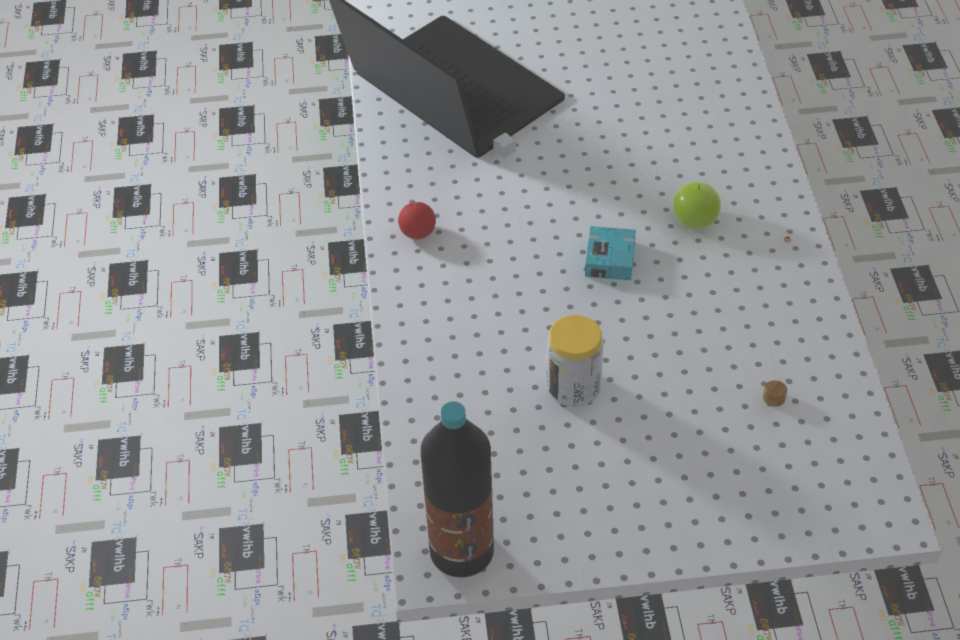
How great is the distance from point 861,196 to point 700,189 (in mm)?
1238

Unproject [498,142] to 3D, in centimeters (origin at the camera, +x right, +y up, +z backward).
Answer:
(3.1, 29.7, -255.7)

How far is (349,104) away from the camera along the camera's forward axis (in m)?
3.777

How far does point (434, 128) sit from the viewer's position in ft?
8.590

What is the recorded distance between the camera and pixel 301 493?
3028 mm

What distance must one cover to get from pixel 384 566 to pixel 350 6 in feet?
3.491

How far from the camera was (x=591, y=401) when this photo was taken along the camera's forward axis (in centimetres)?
222.4

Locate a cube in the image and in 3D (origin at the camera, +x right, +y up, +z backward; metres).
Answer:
(504, 145), at (0.041, 0.292, -2.552)

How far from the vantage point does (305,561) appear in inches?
115.21

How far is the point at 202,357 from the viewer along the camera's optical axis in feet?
10.701

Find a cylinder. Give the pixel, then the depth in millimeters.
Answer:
(775, 393), 2204 millimeters

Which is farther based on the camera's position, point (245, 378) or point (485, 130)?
point (245, 378)

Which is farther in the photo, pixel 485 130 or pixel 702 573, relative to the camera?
pixel 485 130

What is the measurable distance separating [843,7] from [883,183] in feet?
2.141

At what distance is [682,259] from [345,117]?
5.048 feet

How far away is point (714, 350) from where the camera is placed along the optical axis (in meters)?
2.289

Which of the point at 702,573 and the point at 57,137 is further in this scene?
the point at 57,137

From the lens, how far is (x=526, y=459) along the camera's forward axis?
2.168 meters

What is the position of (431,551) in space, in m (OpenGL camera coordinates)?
(-0.065, -0.310, -2.042)
